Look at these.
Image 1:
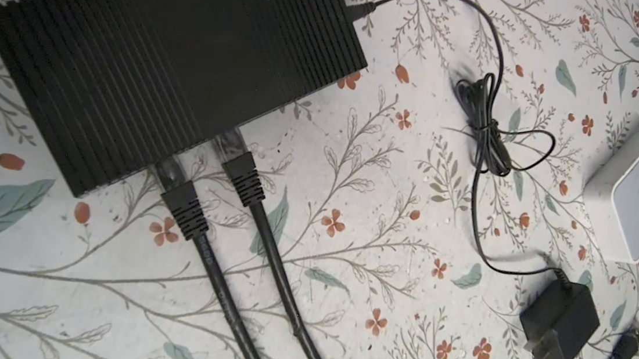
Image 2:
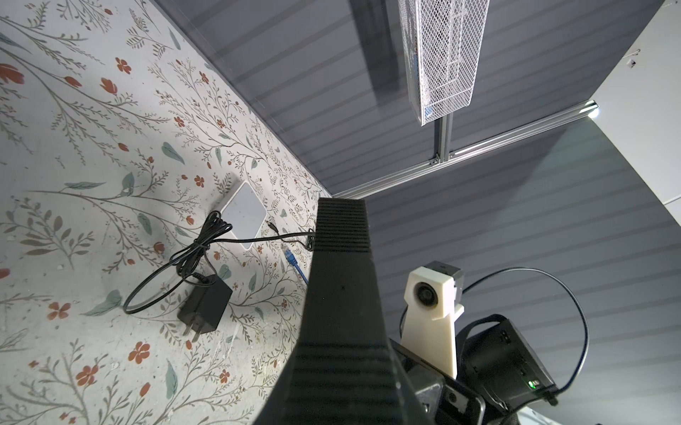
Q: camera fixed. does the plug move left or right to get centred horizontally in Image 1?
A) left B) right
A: A)
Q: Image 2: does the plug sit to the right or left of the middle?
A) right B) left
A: B)
